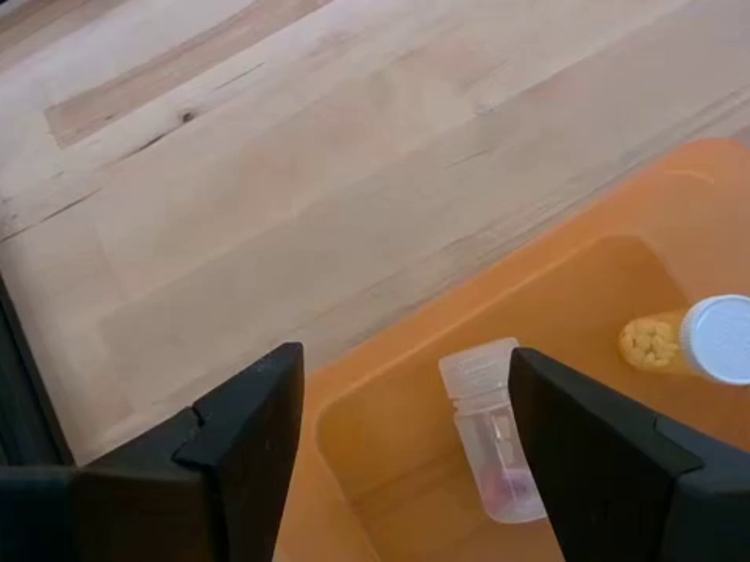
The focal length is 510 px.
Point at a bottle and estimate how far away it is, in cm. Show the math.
Pixel: (477, 367)
Opposite edges: (477, 346), (506, 522)
Size in the image = √((506 - 477)² + (522 - 346)²) = 178 px
True size ≈ 6.4 cm
Distance = focal length × true size / size in the image = 510 × 6.4 / 178 = 18.3 cm
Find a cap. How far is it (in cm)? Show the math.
Pixel: (730, 328)
Opposite edges: (732, 295), (732, 383)
Size in the image = 383 - 295 = 88 px
True size ≈ 2.6 cm
Distance = focal length × true size / size in the image = 510 × 2.6 / 88 = 15.1 cm
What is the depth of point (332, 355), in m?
0.221
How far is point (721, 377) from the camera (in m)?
0.147
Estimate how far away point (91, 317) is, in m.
0.233
